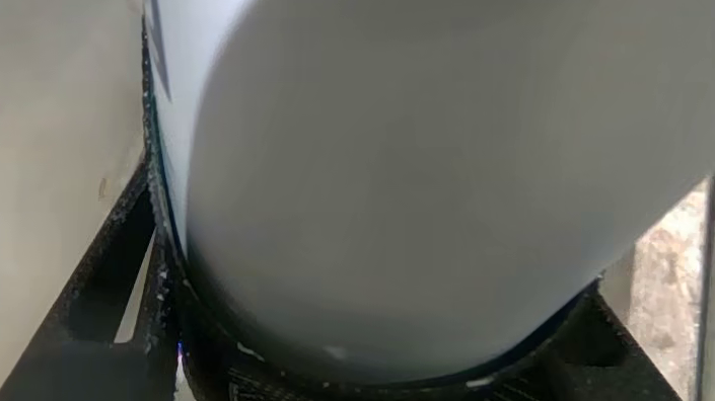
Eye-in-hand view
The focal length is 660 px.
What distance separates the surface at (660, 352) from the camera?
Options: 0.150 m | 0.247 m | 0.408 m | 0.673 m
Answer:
0.408 m
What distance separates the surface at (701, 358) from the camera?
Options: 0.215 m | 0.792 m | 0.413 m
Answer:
0.413 m
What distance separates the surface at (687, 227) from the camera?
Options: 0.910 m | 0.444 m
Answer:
0.444 m
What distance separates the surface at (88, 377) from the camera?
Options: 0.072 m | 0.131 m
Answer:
0.072 m
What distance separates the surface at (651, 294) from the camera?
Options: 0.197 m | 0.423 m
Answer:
0.423 m
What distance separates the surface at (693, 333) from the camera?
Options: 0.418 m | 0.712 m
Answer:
0.418 m
